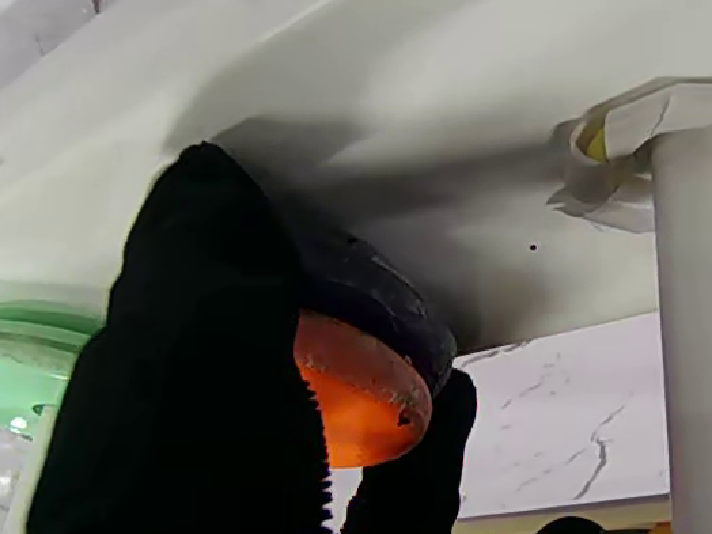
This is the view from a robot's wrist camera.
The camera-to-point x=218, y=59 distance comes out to 9.9 cm.
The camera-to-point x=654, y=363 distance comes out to 22.7 cm.
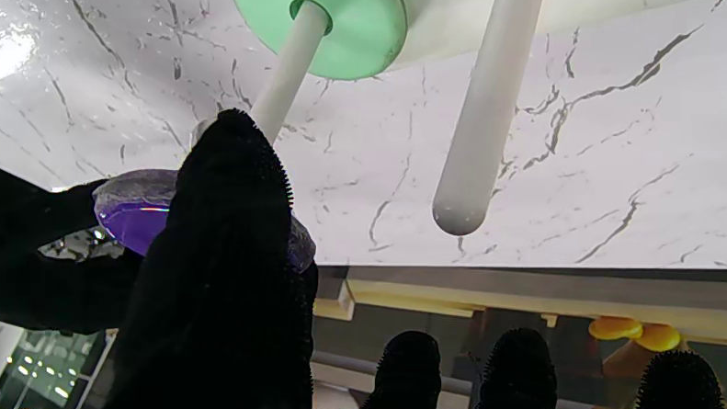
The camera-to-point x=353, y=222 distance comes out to 46.1 cm.
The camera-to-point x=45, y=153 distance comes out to 56.0 cm.
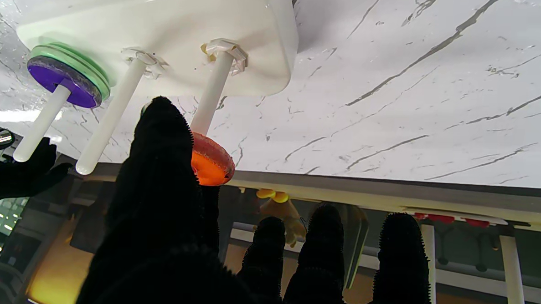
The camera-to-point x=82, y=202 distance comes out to 95.2 cm.
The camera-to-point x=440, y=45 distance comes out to 15.8 cm.
